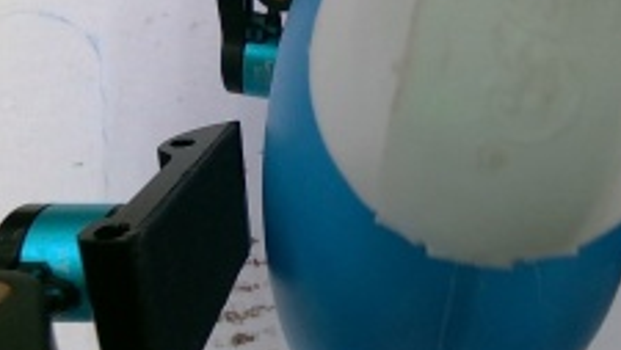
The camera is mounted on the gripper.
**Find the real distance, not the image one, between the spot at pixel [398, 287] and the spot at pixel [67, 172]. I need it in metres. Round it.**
0.24m

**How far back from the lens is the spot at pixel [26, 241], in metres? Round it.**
0.09m

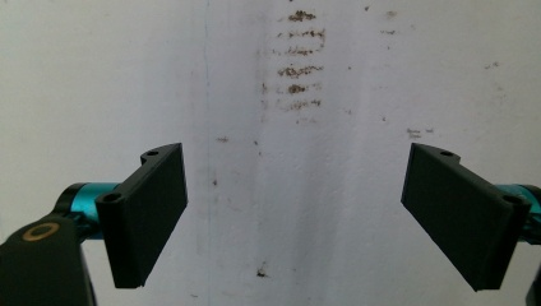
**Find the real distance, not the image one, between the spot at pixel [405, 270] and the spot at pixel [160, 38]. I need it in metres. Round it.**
0.23m

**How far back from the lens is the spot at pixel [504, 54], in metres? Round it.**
0.16m

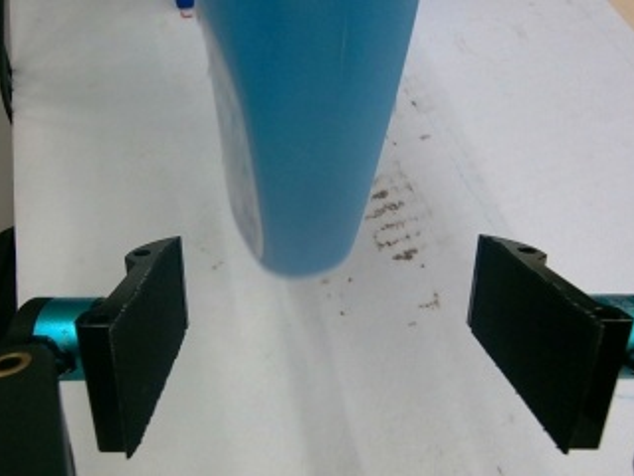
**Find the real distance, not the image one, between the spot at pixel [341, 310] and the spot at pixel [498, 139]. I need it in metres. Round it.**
0.17m

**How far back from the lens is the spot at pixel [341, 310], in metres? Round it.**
0.26m

